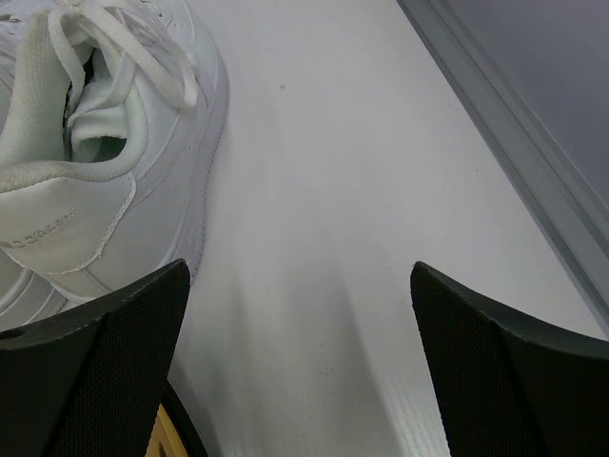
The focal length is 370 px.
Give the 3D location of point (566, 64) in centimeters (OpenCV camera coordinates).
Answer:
(22.5, -14.1, 31.8)

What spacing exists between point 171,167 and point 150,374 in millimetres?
109

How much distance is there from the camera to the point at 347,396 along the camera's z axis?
7.45 inches

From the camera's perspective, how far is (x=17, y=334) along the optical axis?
0.261ft

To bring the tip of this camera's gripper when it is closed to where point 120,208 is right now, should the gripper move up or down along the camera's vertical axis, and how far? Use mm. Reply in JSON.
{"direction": "up", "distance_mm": 26}

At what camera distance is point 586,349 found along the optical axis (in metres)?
0.070

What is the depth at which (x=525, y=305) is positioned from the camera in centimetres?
21.3

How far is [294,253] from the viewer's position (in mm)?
230

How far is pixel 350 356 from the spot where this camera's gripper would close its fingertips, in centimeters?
7.6

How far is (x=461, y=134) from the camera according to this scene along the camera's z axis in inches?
11.05

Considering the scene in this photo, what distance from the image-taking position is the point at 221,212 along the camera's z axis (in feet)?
0.808

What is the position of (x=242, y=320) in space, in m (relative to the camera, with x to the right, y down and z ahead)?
(-0.036, 0.052, 0.210)

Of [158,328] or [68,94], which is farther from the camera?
[68,94]

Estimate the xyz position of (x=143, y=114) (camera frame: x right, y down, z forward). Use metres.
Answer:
(-0.077, -0.054, 0.175)

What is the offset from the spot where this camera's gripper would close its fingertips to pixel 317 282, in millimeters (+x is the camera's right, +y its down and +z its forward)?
(10, 14, 71)

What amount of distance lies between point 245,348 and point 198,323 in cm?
3.1

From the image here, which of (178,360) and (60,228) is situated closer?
(60,228)

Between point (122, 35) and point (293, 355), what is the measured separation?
177mm

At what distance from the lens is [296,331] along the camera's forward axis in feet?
0.676

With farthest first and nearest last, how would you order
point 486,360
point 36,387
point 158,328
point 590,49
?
point 590,49 → point 158,328 → point 486,360 → point 36,387

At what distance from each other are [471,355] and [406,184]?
17.3cm

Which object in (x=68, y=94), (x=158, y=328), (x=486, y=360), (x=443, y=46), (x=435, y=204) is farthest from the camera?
(x=443, y=46)

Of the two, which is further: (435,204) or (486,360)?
(435,204)

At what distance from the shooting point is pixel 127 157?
0.529 ft

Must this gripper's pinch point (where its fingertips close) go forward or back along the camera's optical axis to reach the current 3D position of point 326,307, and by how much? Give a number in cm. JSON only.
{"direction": "forward", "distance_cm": 6.4}

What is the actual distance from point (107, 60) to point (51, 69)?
0.085 feet

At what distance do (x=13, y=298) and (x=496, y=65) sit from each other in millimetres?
428
